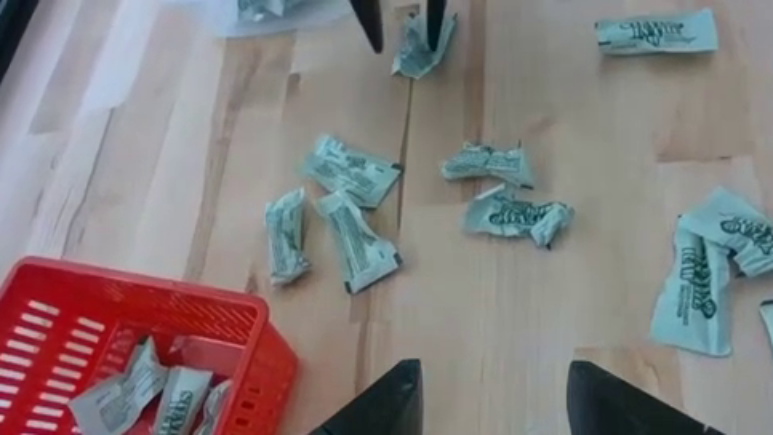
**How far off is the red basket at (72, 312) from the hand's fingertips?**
The gap from the gripper tips to the red basket is around 26.5 centimeters.

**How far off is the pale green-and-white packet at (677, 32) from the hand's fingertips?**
The gap from the gripper tips to the pale green-and-white packet at (677, 32) is around 25.1 centimeters.

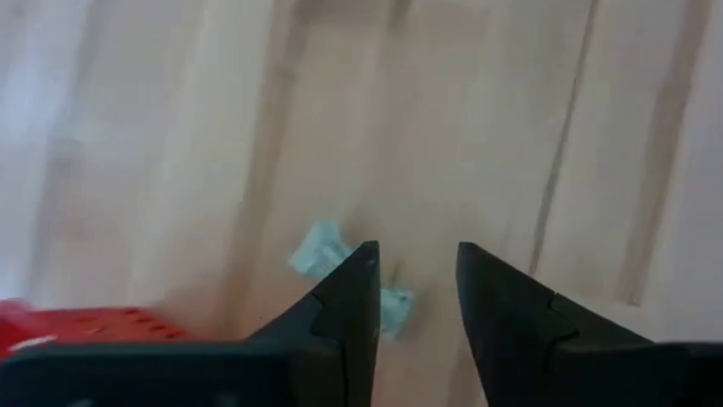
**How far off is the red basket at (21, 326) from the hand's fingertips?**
The gap from the gripper tips to the red basket is around 13.2 centimeters.

